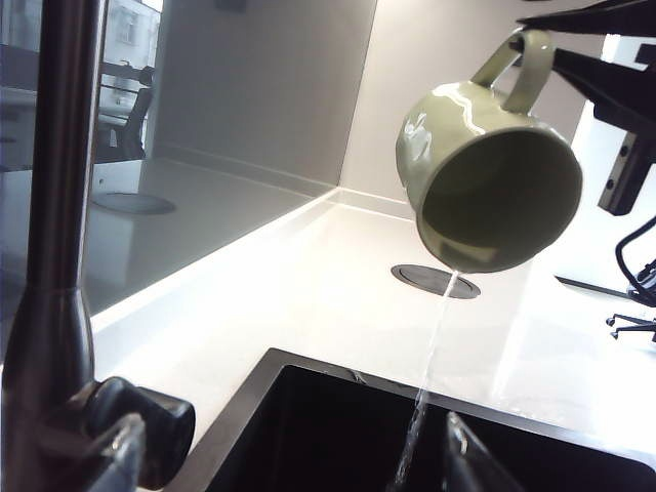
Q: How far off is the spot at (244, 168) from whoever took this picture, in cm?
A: 65.7 cm
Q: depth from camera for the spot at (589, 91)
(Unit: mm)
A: 249 mm
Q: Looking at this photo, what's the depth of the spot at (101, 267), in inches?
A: 15.6 in
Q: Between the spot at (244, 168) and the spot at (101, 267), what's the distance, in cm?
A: 29.8 cm
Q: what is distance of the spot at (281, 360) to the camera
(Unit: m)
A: 0.472 m
